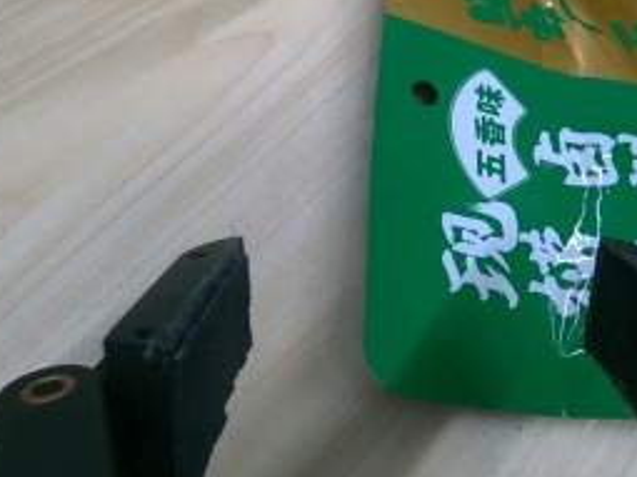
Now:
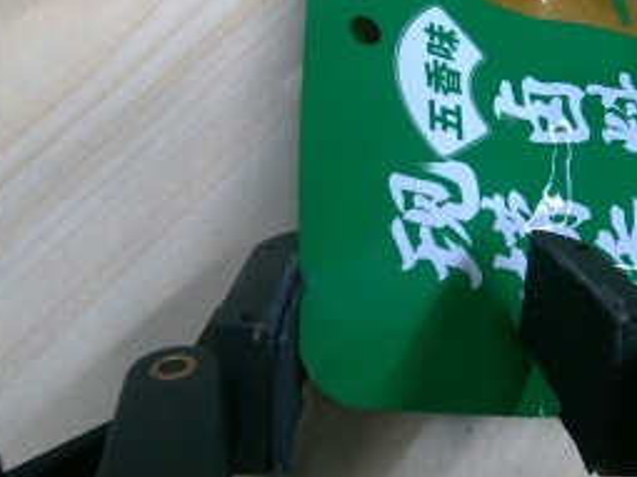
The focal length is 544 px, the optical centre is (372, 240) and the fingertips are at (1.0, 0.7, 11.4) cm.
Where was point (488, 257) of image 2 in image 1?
[524, 283]
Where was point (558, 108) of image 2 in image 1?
[590, 155]
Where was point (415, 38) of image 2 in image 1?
[467, 98]
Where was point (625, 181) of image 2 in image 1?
out of view
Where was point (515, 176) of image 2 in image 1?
[550, 214]
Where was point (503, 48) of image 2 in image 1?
[543, 104]
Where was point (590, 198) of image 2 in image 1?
[616, 234]
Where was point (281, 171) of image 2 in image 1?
[355, 198]
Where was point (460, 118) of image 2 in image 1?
[504, 165]
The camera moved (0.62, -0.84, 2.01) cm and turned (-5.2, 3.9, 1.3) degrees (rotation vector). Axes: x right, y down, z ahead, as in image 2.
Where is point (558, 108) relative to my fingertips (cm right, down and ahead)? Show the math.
In image 1: (590, 155)
Lens distortion: small
Corrected for the turn = (590, 155) rotated by (5.2, -3.9, -1.3) degrees = (549, 102)
Disparity in x = 549 - 558 = -9 px, too small to triangulate
Depth by eye ≈ 14.0 cm
Right of the camera = (x - centre x) * depth / focal length = (558 - 372) * 14.0 / 544 = 4.8 cm
Down from the camera = (y - centre y) * depth / focal length = (108 - 240) * 14.0 / 544 = -3.4 cm
Offset = (right, down, depth) - fingertips = (4.8, -3.4, 14.0) - (1.0, 0.7, 11.4) = (3.8, -4.1, 2.6) cm
Between the fingers? no
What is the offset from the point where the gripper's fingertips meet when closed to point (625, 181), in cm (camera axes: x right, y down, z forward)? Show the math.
In image 1: out of view, so can't triangulate
Depth by eye ≈ 13.4 cm
Right of the camera = (x - centre x) * depth / focal length = (625 - 372) * 13.4 / 544 = 6.2 cm
Down from the camera = (y - centre y) * depth / focal length = (181 - 240) * 13.4 / 544 = -1.5 cm
Offset = (right, down, depth) - fingertips = (6.2, -1.5, 13.4) - (1.0, 0.7, 11.4) = (5.2, -2.2, 2.0) cm
Between the fingers? no
